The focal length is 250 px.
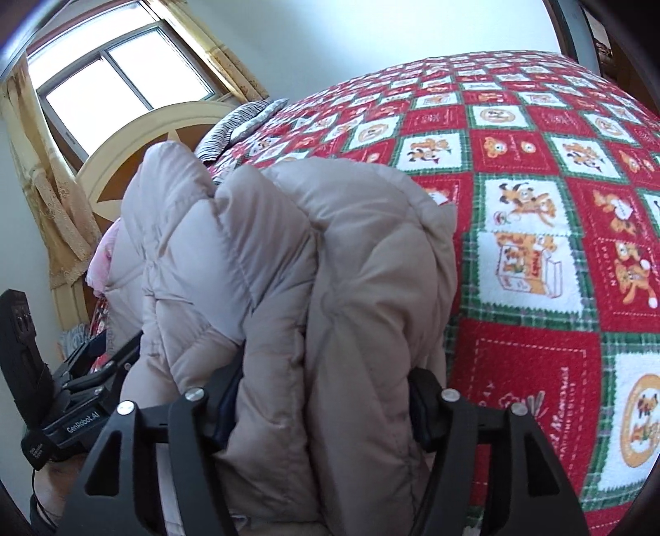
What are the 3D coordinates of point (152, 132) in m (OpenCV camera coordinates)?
(-0.949, -0.830, 0.991)

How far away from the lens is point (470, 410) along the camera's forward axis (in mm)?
61

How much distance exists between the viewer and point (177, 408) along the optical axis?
6.2 cm

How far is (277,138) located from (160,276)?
2.144 ft

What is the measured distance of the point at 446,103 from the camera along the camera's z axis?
0.294 metres

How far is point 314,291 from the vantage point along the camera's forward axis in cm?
9.0

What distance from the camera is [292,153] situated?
1.531ft

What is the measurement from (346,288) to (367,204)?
0.139 feet

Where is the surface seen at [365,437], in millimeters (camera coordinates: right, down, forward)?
(13, 47, 65)

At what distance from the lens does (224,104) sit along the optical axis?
132.9cm

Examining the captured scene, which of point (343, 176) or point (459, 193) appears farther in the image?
point (459, 193)

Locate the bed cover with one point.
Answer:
(557, 205)

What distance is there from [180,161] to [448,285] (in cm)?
15.0

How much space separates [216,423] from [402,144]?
1.070ft

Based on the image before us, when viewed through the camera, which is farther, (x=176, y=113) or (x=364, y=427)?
(x=176, y=113)

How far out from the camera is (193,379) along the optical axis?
9.3 centimetres

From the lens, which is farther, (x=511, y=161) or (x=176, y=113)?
(x=176, y=113)

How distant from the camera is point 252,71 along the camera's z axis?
1729mm
